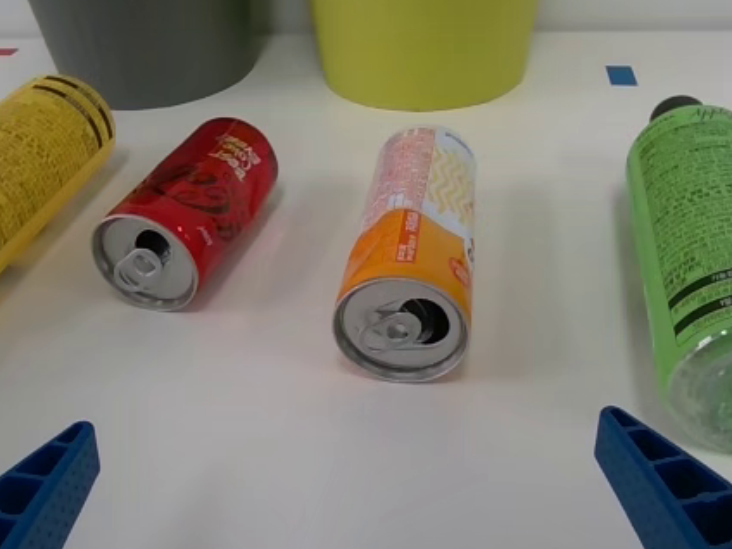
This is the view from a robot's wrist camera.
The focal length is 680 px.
Relative to the camera, the pink-and-orange can at (411, 256) sits at a depth of 254 millimetres.
The true length of the red can at (192, 209), not its pixel size, is 111 millimetres.
Along the camera's viewing axis, the green bottle is 228 millimetres out.
Measured across, the pink-and-orange can at (411, 256) comes to 48 millimetres.
